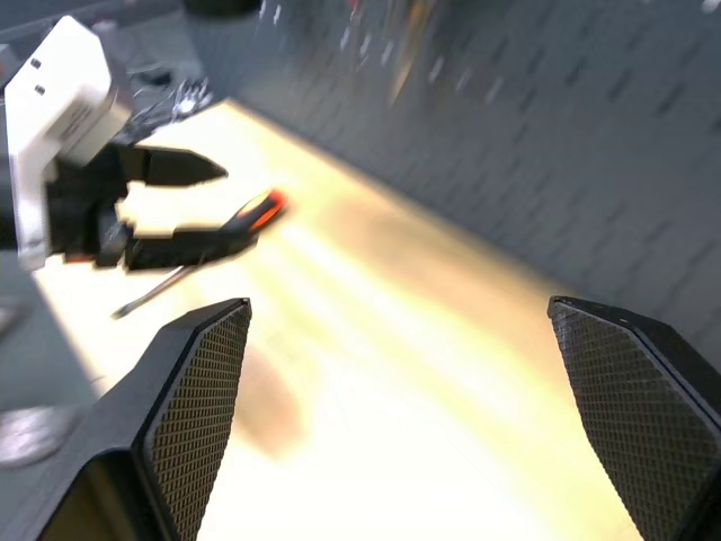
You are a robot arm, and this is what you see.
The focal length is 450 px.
the surface at <464, 42> distance from lens - 292 mm
the screwdriver located at <258, 213> distance from lens - 427 mm
the surface at <623, 255> distance from lens - 299 mm
